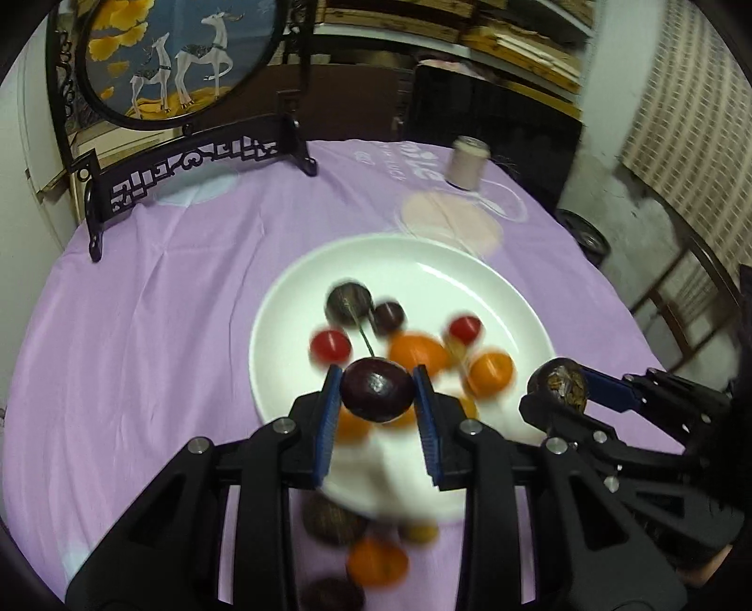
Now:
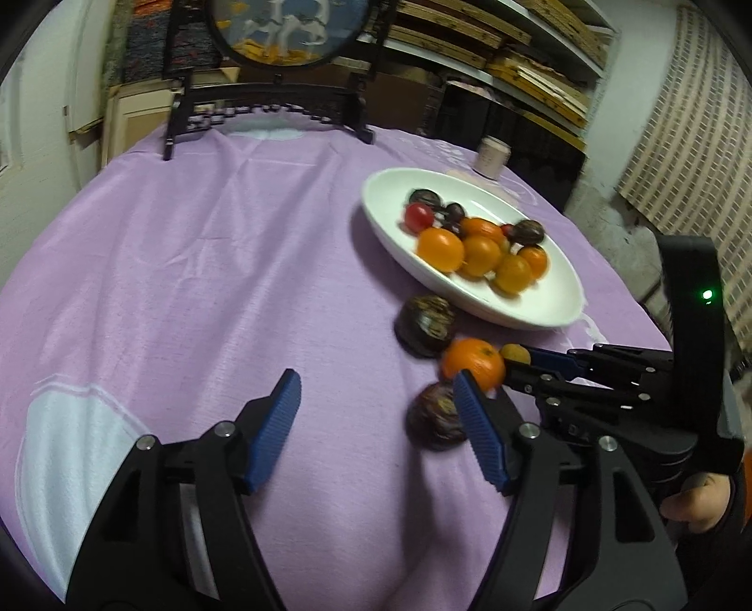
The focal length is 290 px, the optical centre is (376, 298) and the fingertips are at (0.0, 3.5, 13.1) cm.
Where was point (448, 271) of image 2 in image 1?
[364, 436]
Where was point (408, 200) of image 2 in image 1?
[326, 306]
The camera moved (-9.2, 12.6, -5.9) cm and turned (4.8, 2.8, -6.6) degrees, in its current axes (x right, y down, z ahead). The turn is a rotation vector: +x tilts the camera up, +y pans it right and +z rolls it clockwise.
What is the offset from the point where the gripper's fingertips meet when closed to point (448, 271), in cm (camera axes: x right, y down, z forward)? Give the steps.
Match in image 1: (364, 436)
Lens distortion: small
Corrected for the turn = (364, 436) rotated by (-4.8, -2.8, 6.6) degrees = (331, 465)
Disparity in y = 465 - 271 = 194 px
Pixels from centre = 465 - 298 = 167 px
Depth = (focal length * move down - pixels from centre * move ahead) / disparity = (290 * 12.6 - 167 * (-5.9)) / 194 = (3654 - (-985.3)) / 194 = 4639.3 / 194 = 23.9 cm
Right of the camera ~ 6.1 cm
Down from the camera ~ -2.3 cm
From the fingertips = (right, down, depth) - fingertips = (6.1, -2.3, 23.9) - (0.0, 3.5, 13.1) = (6.1, -5.8, 10.8) cm
If I closed now, would that point be between the fingertips? no
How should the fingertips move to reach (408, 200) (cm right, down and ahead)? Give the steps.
Match in image 1: (326, 306)
Lens distortion: small
Corrected for the turn = (326, 306) rotated by (-4.8, -2.8, 6.6) degrees = (309, 324)
Disparity in y = 324 - 200 = 124 px
Pixels from centre = 324 - 298 = 26 px
Depth = (focal length * move down - pixels from centre * move ahead) / disparity = (290 * 12.6 - 26 * (-5.9)) / 124 = (3654 - (-153.4)) / 124 = 3807.4 / 124 = 30.7 cm
Right of the camera ~ 3.6 cm
Down from the camera ~ -10.8 cm
From the fingertips = (right, down, depth) - fingertips = (3.6, -10.8, 30.7) - (0.0, 3.5, 13.1) = (3.6, -14.3, 17.6) cm
If I closed now, would that point be between the fingertips? no
